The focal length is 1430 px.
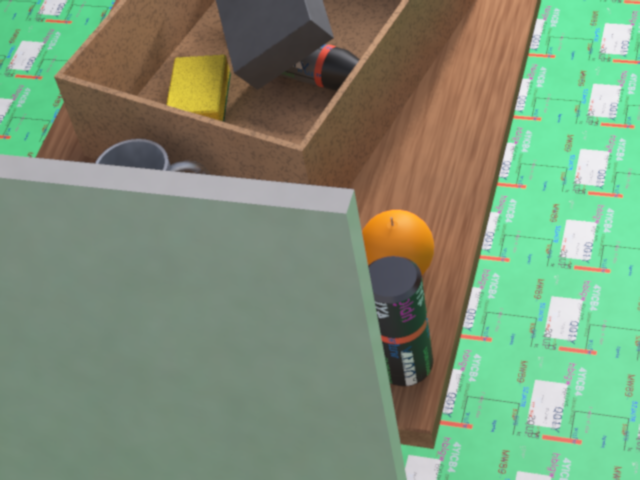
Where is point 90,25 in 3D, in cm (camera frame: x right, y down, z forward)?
(-45.7, -42.8, 285.7)

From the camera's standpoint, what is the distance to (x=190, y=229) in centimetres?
93.2

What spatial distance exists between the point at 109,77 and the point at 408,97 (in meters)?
0.329

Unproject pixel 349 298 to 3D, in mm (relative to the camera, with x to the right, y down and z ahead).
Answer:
(19, 39, 946)

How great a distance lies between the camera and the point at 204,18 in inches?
67.13

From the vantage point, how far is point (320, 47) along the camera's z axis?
1.573 metres

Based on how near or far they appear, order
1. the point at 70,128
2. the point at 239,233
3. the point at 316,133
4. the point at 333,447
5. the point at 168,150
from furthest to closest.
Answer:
the point at 70,128 > the point at 168,150 > the point at 316,133 > the point at 333,447 > the point at 239,233

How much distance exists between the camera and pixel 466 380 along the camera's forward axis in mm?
2184

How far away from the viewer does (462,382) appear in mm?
2182

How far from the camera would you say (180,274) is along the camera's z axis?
975 mm

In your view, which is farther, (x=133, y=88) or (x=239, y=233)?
(x=133, y=88)

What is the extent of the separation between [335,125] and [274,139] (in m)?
0.071

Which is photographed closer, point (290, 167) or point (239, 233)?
point (239, 233)

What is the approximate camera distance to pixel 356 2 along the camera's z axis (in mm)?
1685

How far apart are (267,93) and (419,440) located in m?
0.481

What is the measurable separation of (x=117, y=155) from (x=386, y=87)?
0.952ft

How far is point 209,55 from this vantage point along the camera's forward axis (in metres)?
1.613
